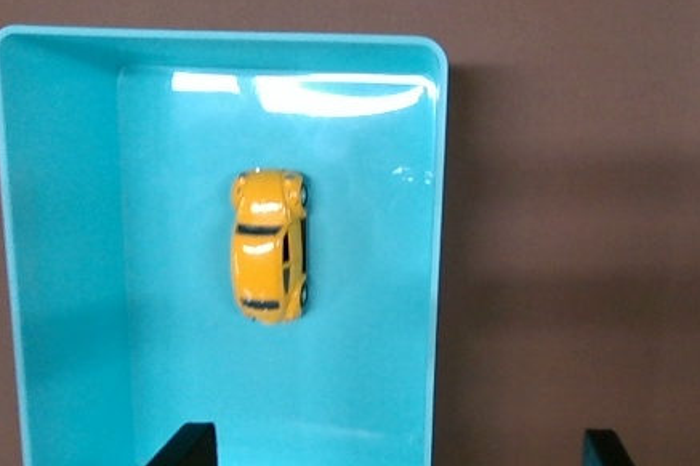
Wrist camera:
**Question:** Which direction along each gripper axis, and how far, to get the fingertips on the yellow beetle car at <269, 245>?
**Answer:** 10.0 centimeters to the left, 3.1 centimeters up, 23.7 centimeters forward.

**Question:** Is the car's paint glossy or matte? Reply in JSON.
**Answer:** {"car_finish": "glossy"}

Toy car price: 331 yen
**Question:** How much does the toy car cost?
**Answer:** The toy car costs 331 yen.

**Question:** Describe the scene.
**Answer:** A yellow toy car sits in a light blue plastic bin on a brown surface. Bright reflections show on the bin near the top of the view. Two dark gripper tips are visible at the bottom edge.

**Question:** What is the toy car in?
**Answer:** The toy car is in the blue bin.

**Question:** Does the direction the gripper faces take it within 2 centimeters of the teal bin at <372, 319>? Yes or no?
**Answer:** No.

